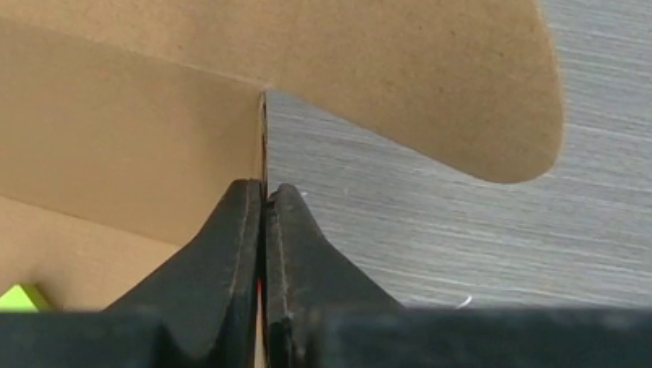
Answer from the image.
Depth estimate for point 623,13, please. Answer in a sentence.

The distance from the camera to point 623,13 is 16.6 inches.

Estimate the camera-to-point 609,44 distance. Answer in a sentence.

The camera sees point 609,44 at a depth of 16.4 inches.

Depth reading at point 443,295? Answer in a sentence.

Point 443,295 lies at roughly 15.2 inches from the camera.

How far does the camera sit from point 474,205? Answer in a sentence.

The camera is separated from point 474,205 by 15.5 inches.

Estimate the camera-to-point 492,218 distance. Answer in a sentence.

The estimated depth of point 492,218 from the camera is 15.5 inches.

